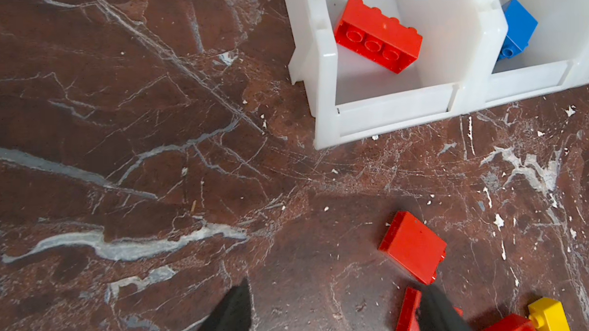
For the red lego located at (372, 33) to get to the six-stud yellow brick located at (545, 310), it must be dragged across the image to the right.
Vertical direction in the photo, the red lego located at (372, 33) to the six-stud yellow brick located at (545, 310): down.
